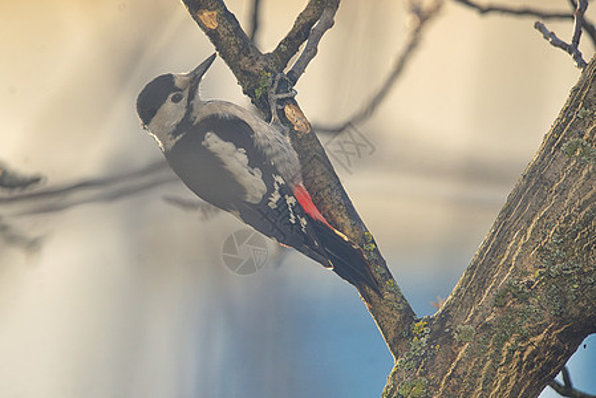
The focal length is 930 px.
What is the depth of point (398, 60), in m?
0.692
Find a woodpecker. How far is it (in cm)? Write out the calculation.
Pixel: (243, 169)
Edges: (148, 84), (376, 291)
Size in the image = √((376 - 148)² + (291 - 84)²) = 308 px
Physical size ≈ 21.3 cm
Depth = focal length · physical size / size in the image = 930 · 21.3 / 308 = 64.3 cm
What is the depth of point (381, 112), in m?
0.692
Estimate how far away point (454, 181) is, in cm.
70.8
